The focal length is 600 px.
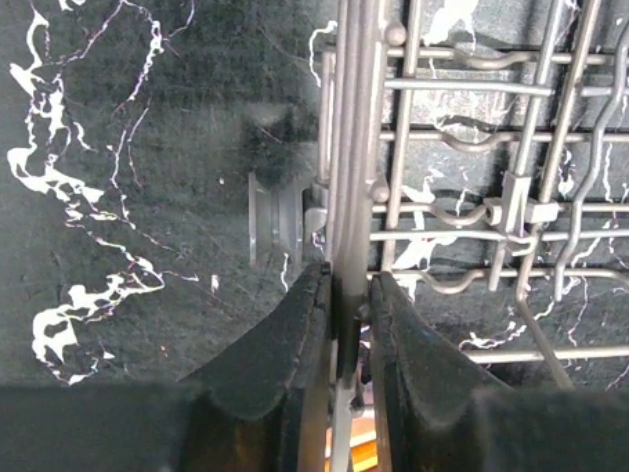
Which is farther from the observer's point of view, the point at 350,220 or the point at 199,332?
the point at 199,332

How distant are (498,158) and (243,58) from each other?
0.10 meters

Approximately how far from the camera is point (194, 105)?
0.20 m

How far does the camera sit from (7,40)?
0.18 metres

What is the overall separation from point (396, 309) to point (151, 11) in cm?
12.3

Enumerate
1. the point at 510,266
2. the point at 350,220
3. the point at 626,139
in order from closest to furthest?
the point at 350,220 → the point at 626,139 → the point at 510,266

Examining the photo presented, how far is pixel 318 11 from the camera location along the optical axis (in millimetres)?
181

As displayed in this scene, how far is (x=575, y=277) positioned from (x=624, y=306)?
0.03 meters

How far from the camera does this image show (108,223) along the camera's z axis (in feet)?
0.71

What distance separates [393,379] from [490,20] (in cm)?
14.3

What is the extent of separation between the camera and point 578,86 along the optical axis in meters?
0.20

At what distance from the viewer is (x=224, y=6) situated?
0.18 m

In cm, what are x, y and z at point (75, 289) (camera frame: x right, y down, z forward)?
(-8.9, 2.0, 23.2)

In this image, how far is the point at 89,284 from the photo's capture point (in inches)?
9.08

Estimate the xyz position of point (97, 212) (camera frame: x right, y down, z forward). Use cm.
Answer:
(-7.5, -0.8, 21.4)

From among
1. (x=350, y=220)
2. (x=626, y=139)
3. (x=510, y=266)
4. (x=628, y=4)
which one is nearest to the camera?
(x=350, y=220)

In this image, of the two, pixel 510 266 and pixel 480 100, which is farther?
pixel 510 266

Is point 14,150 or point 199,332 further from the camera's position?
point 199,332

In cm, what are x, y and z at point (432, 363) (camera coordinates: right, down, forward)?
(1.7, 1.8, 8.6)

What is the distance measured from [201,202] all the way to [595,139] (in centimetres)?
14.5

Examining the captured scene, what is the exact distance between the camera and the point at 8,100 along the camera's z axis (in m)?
0.19

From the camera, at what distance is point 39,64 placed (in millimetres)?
185

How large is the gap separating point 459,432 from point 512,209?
193mm
